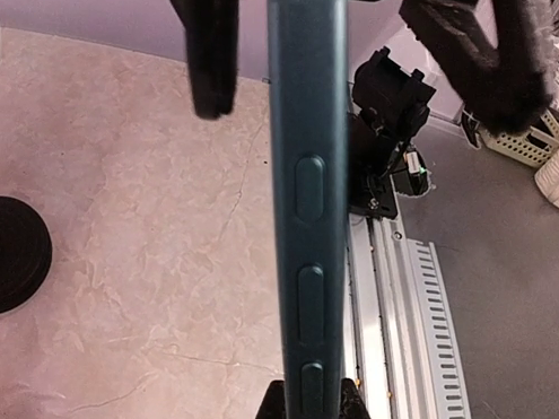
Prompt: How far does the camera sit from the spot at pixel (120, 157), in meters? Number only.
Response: 0.400

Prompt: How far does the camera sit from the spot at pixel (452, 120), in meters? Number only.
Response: 0.696

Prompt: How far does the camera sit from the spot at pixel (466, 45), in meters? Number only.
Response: 0.080

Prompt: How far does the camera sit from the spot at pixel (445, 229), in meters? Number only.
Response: 0.476

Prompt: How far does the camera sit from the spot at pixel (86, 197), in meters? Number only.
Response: 0.355

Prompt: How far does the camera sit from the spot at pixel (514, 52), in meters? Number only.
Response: 0.058

